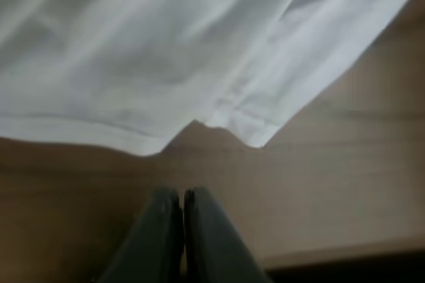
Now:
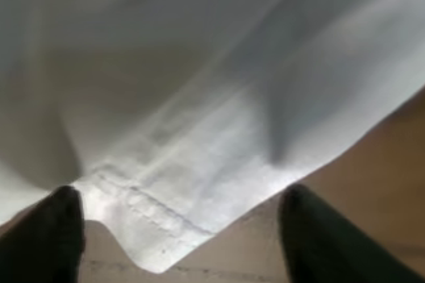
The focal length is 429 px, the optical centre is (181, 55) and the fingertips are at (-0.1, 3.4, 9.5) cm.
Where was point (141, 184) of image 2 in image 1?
[240, 105]
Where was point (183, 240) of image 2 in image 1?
[268, 129]
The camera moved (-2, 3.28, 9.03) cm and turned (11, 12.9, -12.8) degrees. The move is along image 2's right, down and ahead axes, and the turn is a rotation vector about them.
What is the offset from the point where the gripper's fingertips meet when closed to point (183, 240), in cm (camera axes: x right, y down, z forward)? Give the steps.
Same point in image 1: (268, 129)
Lens distortion: small
With the camera's turn undone = (268, 129) rotated by (-11, -12.9, 12.8) degrees = (144, 223)
Disparity in x = 144 - 183 = -39 px
Pixels from centre = 144 - 181 = -37 px
Depth = (focal length * move right - pixels from centre * move ahead) / disparity = (429 * (-2) - (-37) * 9.03) / (-39) = (-858 - (-334.11)) / (-39) = -523.89 / (-39) = 13.4 cm
Right of the camera = (x - centre x) * depth / focal length = (183 - 181) * 13.4 / 429 = 0.1 cm
Down from the camera = (y - centre y) * depth / focal length = (240 - 55) * 13.4 / 429 = 5.8 cm
From the fingertips = (right, down, depth) - fingertips = (0.1, 5.8, 13.4) - (-0.1, 3.4, 9.5) = (0.2, 2.4, 3.9) cm
Would closing now pinch that exact spot? no
